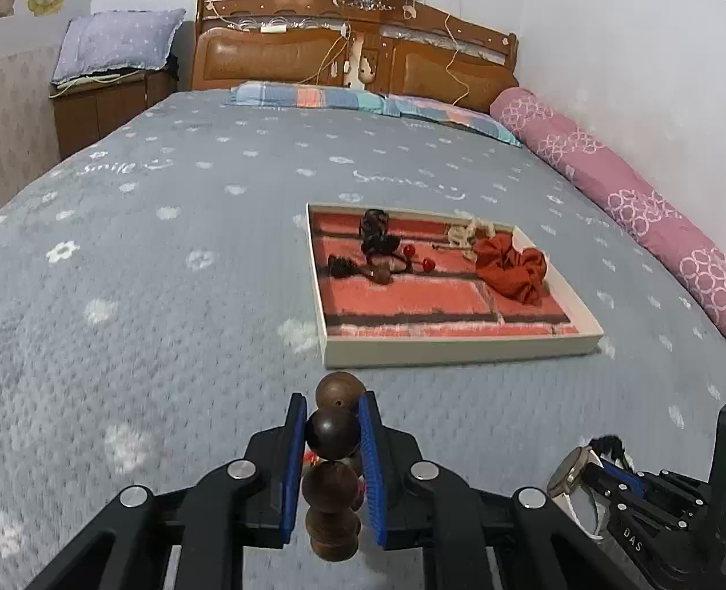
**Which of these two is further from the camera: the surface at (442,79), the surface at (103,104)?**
surface at (442,79)

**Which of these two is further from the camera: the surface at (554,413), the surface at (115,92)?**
surface at (115,92)

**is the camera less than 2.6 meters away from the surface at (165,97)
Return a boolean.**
True

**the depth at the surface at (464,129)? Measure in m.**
1.42

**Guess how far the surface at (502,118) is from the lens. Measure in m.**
1.54

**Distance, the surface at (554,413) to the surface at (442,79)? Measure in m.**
1.85

